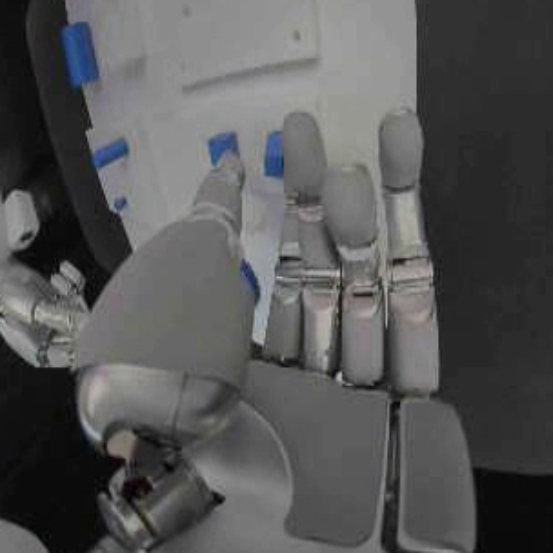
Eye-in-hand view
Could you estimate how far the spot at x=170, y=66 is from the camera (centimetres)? 14.2 centimetres.
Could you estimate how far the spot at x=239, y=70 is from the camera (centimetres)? 11.9 centimetres.
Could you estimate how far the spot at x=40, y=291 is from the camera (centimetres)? 19.5 centimetres.
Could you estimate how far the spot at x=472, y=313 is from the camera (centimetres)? 13.5 centimetres.
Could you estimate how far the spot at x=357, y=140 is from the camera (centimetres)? 11.9 centimetres.
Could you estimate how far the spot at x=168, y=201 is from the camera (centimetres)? 21.9 centimetres.
